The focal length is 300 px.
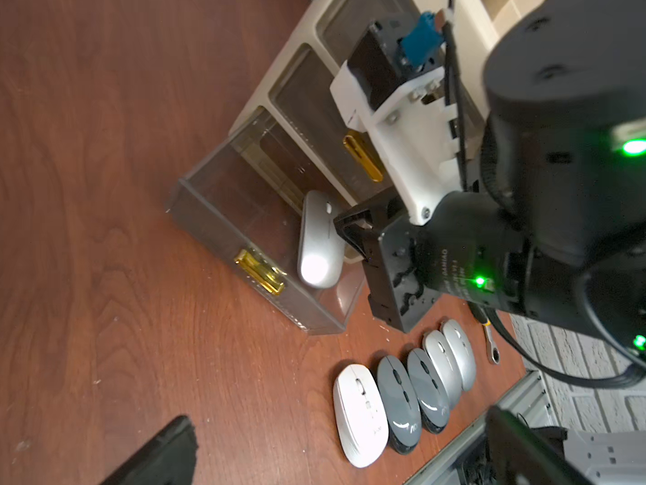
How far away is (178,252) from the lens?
0.285 m

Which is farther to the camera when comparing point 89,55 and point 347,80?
point 89,55

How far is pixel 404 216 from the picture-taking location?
0.161 m

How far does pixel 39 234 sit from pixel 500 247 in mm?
299

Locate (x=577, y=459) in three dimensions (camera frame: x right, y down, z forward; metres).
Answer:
(0.329, 0.262, 0.363)

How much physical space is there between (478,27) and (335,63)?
0.100 meters

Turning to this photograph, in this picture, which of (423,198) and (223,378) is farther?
(223,378)

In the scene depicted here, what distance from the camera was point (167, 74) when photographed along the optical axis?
1.074 feet

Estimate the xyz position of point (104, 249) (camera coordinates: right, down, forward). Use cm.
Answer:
(-17.0, 0.5, 25.3)

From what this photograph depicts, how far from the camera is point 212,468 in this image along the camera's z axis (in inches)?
9.92

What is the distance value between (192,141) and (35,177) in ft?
0.408

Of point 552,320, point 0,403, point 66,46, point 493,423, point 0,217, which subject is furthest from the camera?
point 66,46

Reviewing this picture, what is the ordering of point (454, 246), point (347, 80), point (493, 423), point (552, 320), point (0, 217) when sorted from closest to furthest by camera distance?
1. point (493, 423)
2. point (552, 320)
3. point (454, 246)
4. point (347, 80)
5. point (0, 217)

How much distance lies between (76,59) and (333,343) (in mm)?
350

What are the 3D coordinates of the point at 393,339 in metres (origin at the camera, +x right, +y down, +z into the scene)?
(0.099, 0.127, 0.417)

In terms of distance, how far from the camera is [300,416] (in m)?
0.307

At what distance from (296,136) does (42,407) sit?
0.262m

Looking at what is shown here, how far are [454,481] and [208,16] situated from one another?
0.649m

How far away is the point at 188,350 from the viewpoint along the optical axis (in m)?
0.267

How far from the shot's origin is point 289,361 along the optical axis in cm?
31.8

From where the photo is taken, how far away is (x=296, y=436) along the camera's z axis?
0.982 ft

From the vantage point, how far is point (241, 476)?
263 millimetres

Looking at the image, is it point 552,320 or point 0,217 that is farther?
point 0,217
